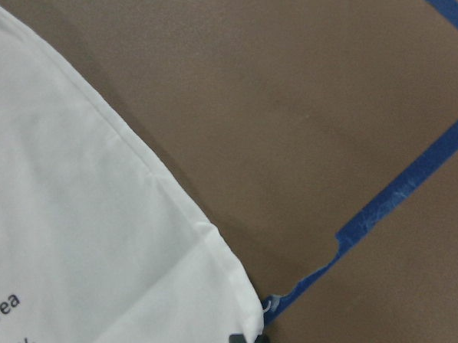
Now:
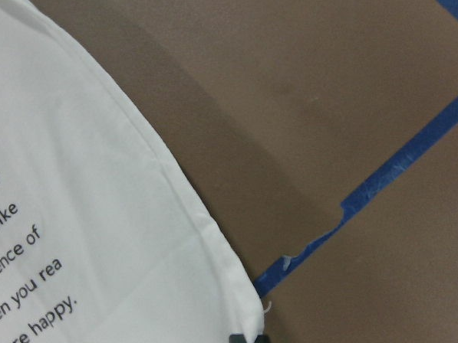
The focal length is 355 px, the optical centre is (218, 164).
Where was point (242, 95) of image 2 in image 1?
[225, 112]
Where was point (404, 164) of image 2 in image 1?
[406, 191]
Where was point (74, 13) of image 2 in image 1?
[39, 21]
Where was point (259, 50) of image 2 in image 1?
[244, 63]
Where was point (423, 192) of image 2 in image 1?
[427, 222]
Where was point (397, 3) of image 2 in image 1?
[394, 13]
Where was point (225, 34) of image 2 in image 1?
[207, 46]
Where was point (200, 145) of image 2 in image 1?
[178, 168]
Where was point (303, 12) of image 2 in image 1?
[292, 22]
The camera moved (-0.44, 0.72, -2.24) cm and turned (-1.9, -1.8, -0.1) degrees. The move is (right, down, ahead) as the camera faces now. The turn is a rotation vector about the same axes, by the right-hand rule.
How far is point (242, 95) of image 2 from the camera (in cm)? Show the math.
In image 1: (225, 112)
Lens distortion: small
Without the rotation = (225, 112) rotated by (1.9, 1.8, 0.1) degrees = (236, 100)
Disparity in x = 236 − 242 = -6 px, too small to triangulate
Depth by eye ≈ 20.6 cm
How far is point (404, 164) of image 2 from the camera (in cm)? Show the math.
In image 1: (406, 191)
Lens distortion: small
Without the rotation = (406, 191) rotated by (1.9, 1.8, 0.1) degrees = (420, 180)
Disparity in x = 420 − 404 = 16 px
Pixels from centre = 420 − 218 = 202 px
Depth = (focal length × move right − pixels from centre × move ahead) / disparity = (355 × (-0.44) − 202 × (-2.24)) / 16 = (-156.2 − (-452.48)) / 16 = 296.28 / 16 = 18.5 cm
